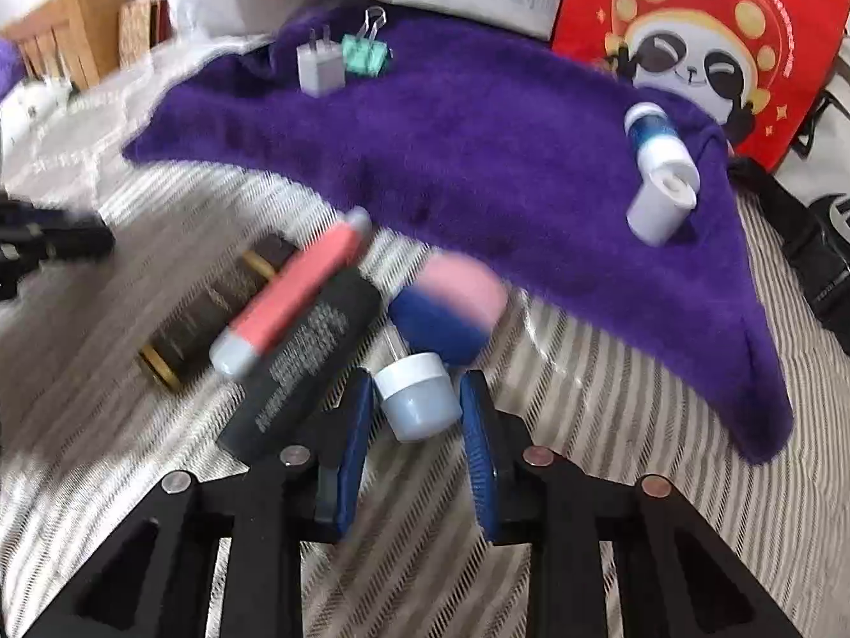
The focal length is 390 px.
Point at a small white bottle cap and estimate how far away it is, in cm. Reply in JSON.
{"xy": [418, 397], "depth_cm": 10.9}
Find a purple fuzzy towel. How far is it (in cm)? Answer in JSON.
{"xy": [473, 153], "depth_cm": 20.9}
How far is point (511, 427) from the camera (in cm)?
8.9
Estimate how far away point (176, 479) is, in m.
0.063
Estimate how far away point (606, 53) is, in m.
0.245
